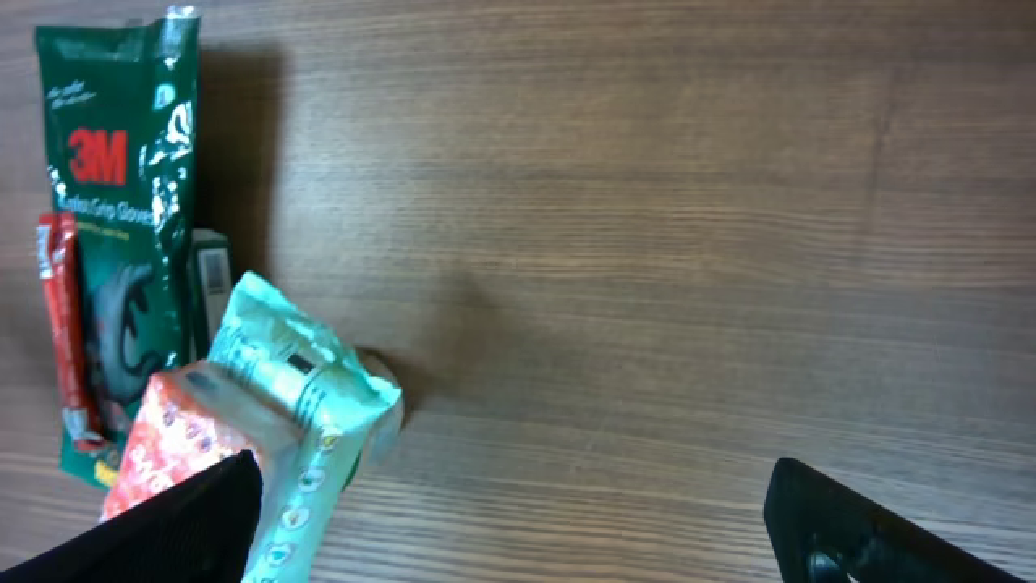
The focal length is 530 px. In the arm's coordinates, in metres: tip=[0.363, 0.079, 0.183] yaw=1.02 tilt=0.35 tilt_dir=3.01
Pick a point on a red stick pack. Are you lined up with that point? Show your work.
Red stick pack: pixel (55, 229)
Going straight down, the gripper lands at: (568, 317)
Gap right in the image ~ -0.309 m
Gap up in the image ~ 0.048 m
Image right, in the arm's axes = (cos(yaw), sin(yaw)) = (cos(1.02), sin(1.02)) = (0.523, 0.852)
Image up, in the arm's axes = (-sin(yaw), cos(yaw)) = (-0.852, 0.523)
Move = gap right * image right + gap up * image up = -0.309 * (0.523, 0.852) + 0.048 * (-0.852, 0.523) = (-0.203, -0.238) m
Target = tip + move = (0.363, 0.079) + (-0.203, -0.238) = (0.160, -0.159) m
Length of the move = sqrt((-0.203)**2 + (-0.238)**2) = 0.313 m
Lined up (within 0.02 m)? 0.313 >= 0.02, so no
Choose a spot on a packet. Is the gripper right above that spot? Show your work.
Packet: pixel (117, 72)
Going straight down, the gripper lands at: (568, 317)
Gap right in the image ~ -0.249 m
Gap up in the image ~ 0.134 m
Image right, in the arm's axes = (cos(yaw), sin(yaw)) = (cos(1.02), sin(1.02)) = (0.523, 0.852)
Image up, in the arm's axes = (-sin(yaw), cos(yaw)) = (-0.852, 0.523)
Move = gap right * image right + gap up * image up = -0.249 * (0.523, 0.852) + 0.134 * (-0.852, 0.523) = (-0.244, -0.142) m
Target = tip + move = (0.363, 0.079) + (-0.244, -0.142) = (0.119, -0.063) m
Length of the move = sqrt((-0.244)**2 + (-0.142)**2) = 0.282 m
Lined up (within 0.02 m)? 0.282 >= 0.02, so no
